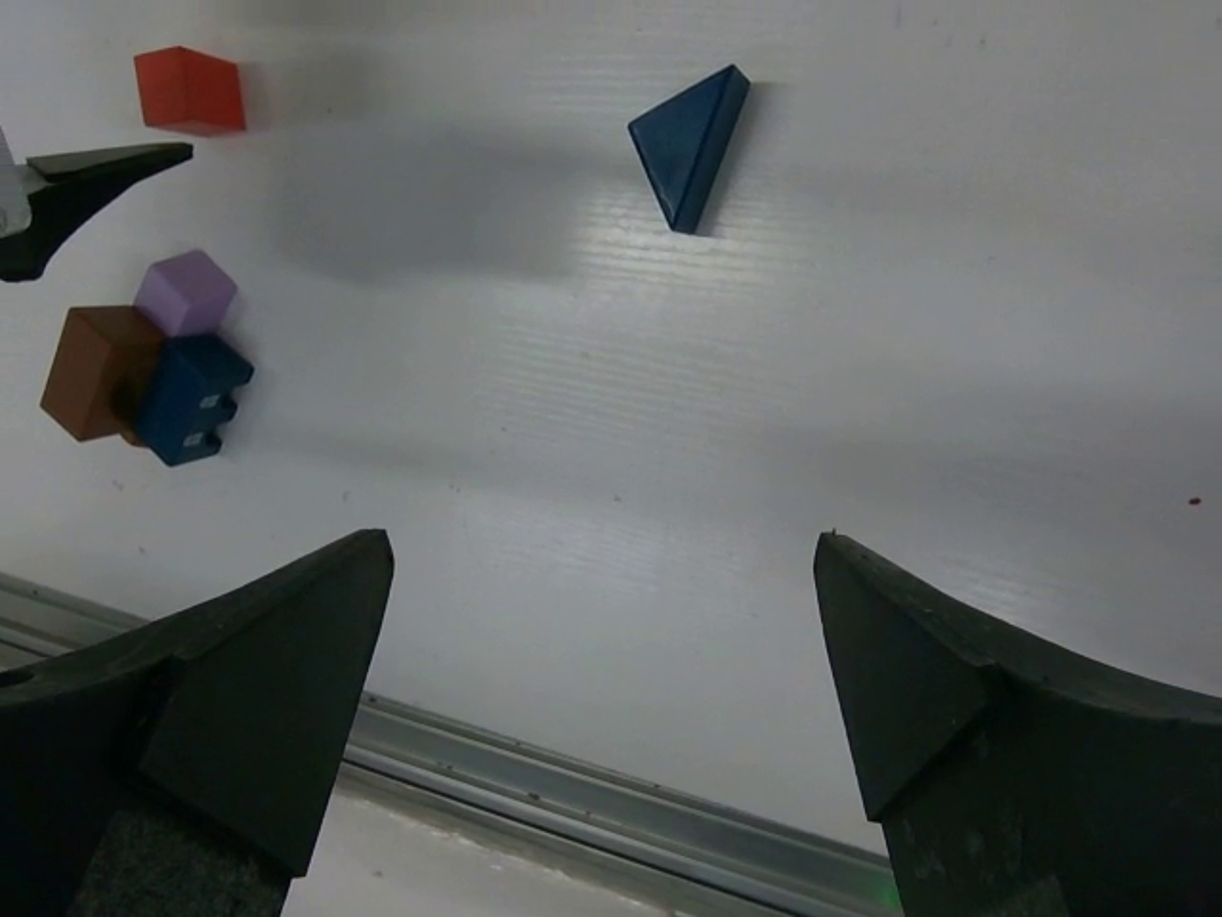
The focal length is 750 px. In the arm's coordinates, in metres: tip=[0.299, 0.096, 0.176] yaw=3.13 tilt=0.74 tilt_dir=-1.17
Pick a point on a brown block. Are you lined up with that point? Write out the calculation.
Brown block: pixel (107, 352)
Spot straight below the gripper: (757, 423)
Gap right in the image: about -0.283 m
Gap up in the image: about 0.025 m
Image right, in the arm's axes = (cos(yaw), sin(yaw)) = (cos(3.13), sin(3.13)) = (-1.000, 0.012)
Image up, in the arm's axes = (-sin(yaw), cos(yaw)) = (-0.012, -1.000)
Move = gap right * image right + gap up * image up = -0.283 * (-1.000, 0.012) + 0.025 * (-0.012, -1.000) = (0.283, -0.028) m
Goal = tip + move = (0.299, 0.096) + (0.283, -0.028) = (0.582, 0.068) m
Length of the move = sqrt(0.283^2 + (-0.028)^2) = 0.284 m
Lined up (within 0.02 m)? 0.284 >= 0.02, so no
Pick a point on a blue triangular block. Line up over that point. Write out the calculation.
Blue triangular block: pixel (680, 138)
Spot straight below the gripper: (757, 423)
Gap right in the image: about -0.023 m
Gap up in the image: about 0.103 m
Image right, in the arm's axes = (cos(yaw), sin(yaw)) = (cos(3.13), sin(3.13)) = (-1.000, 0.012)
Image up, in the arm's axes = (-sin(yaw), cos(yaw)) = (-0.012, -1.000)
Move = gap right * image right + gap up * image up = -0.023 * (-1.000, 0.012) + 0.103 * (-0.012, -1.000) = (0.022, -0.103) m
Goal = tip + move = (0.299, 0.096) + (0.022, -0.103) = (0.321, -0.007) m
Length of the move = sqrt(0.022^2 + (-0.103)^2) = 0.105 m
Lined up before the move (within 0.02 m)? 0.105 >= 0.02, so no
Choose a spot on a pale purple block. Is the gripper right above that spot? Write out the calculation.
Pale purple block: pixel (184, 297)
Spot straight below the gripper: (757, 423)
Gap right in the image: about -0.270 m
Gap up in the image: about 0.050 m
Image right, in the arm's axes = (cos(yaw), sin(yaw)) = (cos(3.13), sin(3.13)) = (-1.000, 0.012)
Image up, in the arm's axes = (-sin(yaw), cos(yaw)) = (-0.012, -1.000)
Move = gap right * image right + gap up * image up = -0.270 * (-1.000, 0.012) + 0.050 * (-0.012, -1.000) = (0.269, -0.053) m
Goal = tip + move = (0.299, 0.096) + (0.269, -0.053) = (0.568, 0.043) m
Length of the move = sqrt(0.269^2 + (-0.053)^2) = 0.274 m
Lined up (within 0.02 m)? 0.274 >= 0.02, so no
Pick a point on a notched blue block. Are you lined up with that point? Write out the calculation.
Notched blue block: pixel (188, 402)
Spot straight below the gripper: (757, 423)
Gap right in the image: about -0.270 m
Gap up in the image: about 0.000 m
Image right, in the arm's axes = (cos(yaw), sin(yaw)) = (cos(3.13), sin(3.13)) = (-1.000, 0.012)
Image up, in the arm's axes = (-sin(yaw), cos(yaw)) = (-0.012, -1.000)
Move = gap right * image right + gap up * image up = -0.270 * (-1.000, 0.012) + 0.000 * (-0.012, -1.000) = (0.270, -0.003) m
Goal = tip + move = (0.299, 0.096) + (0.270, -0.003) = (0.569, 0.093) m
Length of the move = sqrt(0.270^2 + (-0.003)^2) = 0.270 m
Lined up (within 0.02 m)? 0.270 >= 0.02, so no
